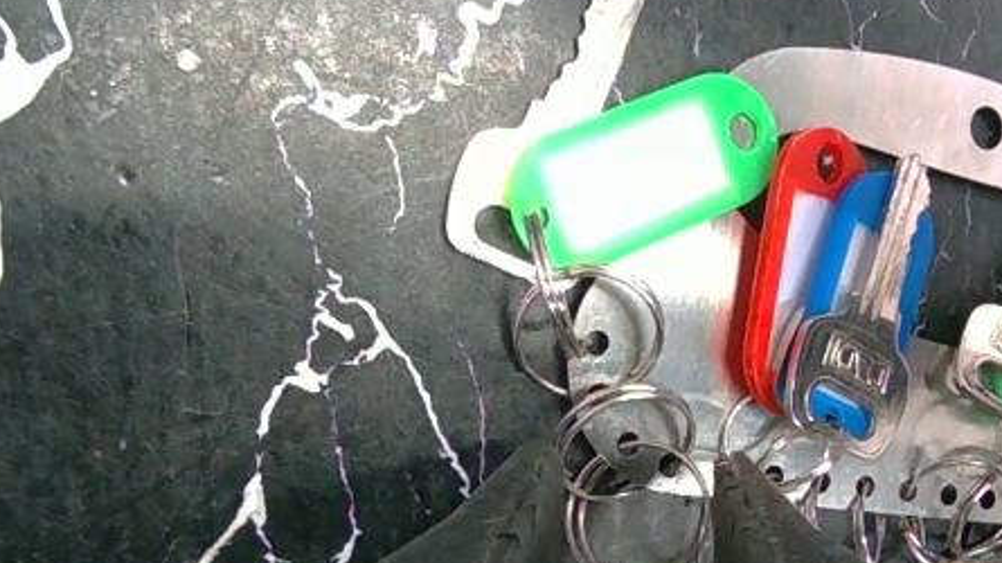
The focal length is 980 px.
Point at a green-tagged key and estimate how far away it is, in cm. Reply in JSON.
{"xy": [663, 163], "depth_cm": 15.2}
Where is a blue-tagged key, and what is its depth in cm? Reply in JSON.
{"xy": [847, 368], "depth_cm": 16.0}
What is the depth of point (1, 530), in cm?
12.4
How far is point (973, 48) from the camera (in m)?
0.183
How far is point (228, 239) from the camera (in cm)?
13.2
